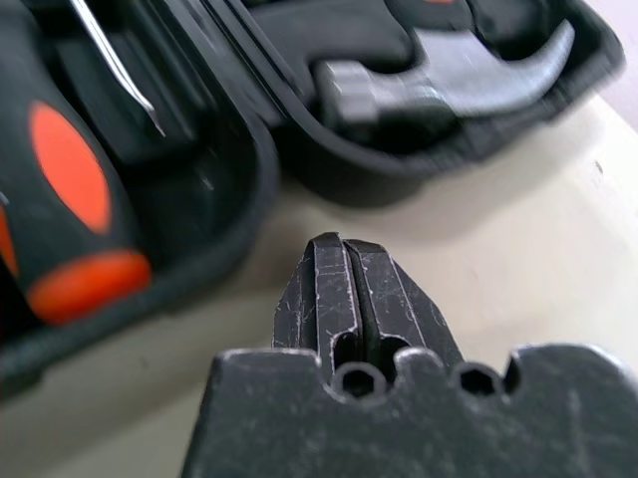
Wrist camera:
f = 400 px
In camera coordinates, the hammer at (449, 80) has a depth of 11.8 cm.
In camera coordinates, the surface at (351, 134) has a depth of 10.8 cm.
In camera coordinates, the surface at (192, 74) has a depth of 10.2 cm.
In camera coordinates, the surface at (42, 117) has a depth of 8.3 cm.
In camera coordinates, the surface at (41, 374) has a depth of 8.7 cm.
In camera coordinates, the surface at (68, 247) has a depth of 7.2 cm.
